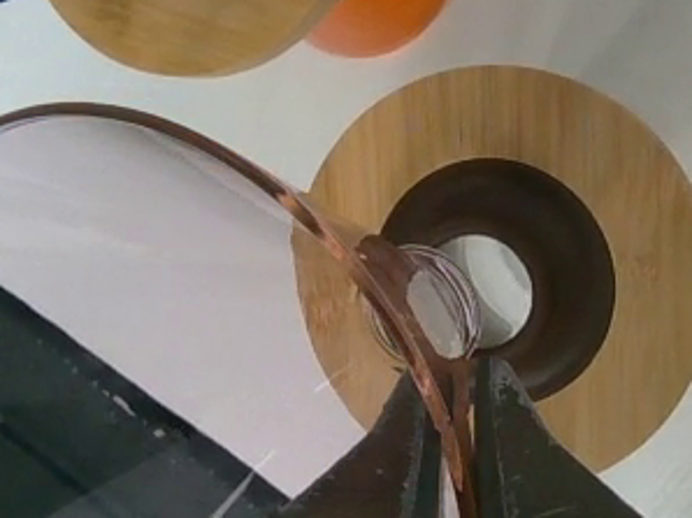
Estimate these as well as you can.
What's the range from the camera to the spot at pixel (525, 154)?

Close to 0.242 metres.

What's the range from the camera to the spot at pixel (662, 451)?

Close to 0.377 metres.

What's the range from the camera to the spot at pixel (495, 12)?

Close to 0.382 metres.

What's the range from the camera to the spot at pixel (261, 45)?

Close to 0.274 metres.

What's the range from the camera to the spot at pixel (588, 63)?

Close to 0.368 metres.

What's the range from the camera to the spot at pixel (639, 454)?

Close to 0.381 metres.

